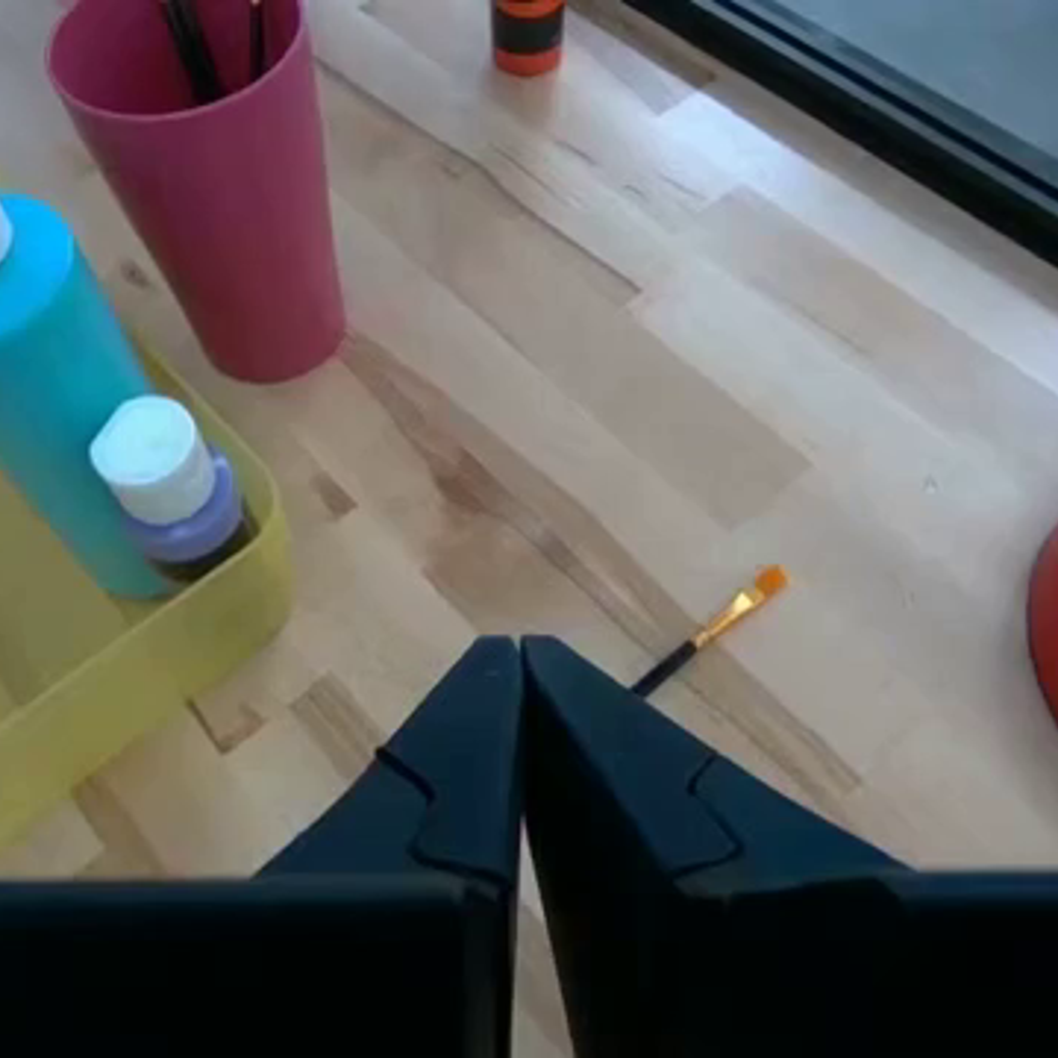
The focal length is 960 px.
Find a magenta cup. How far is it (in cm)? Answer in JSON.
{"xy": [210, 166], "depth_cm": 26.9}
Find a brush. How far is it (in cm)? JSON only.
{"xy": [774, 577], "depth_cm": 31.5}
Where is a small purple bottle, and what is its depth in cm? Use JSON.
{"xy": [171, 483], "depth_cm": 23.2}
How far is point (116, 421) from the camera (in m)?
0.236
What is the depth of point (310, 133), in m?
0.281
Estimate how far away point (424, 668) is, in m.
0.310
